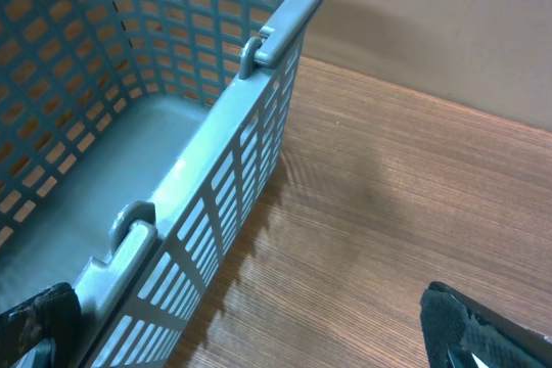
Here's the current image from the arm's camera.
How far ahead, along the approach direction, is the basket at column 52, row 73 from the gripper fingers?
about 301 millimeters
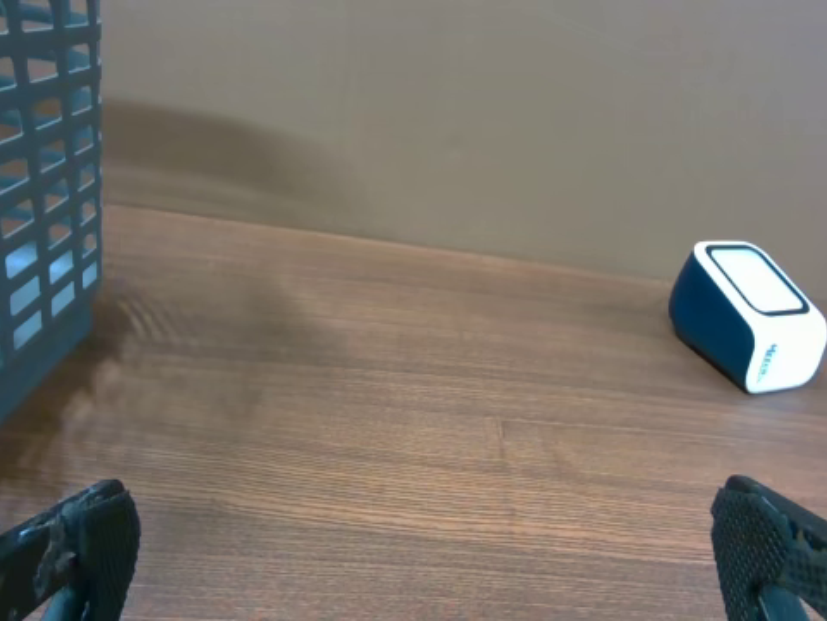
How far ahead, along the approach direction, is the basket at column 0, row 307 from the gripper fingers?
about 191 millimeters
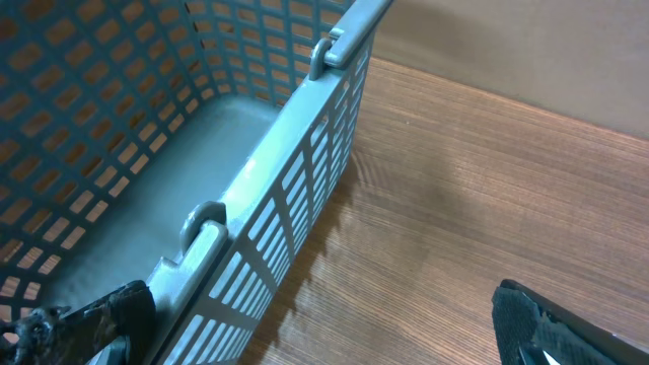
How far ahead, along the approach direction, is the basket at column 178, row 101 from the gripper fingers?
about 376 millimeters
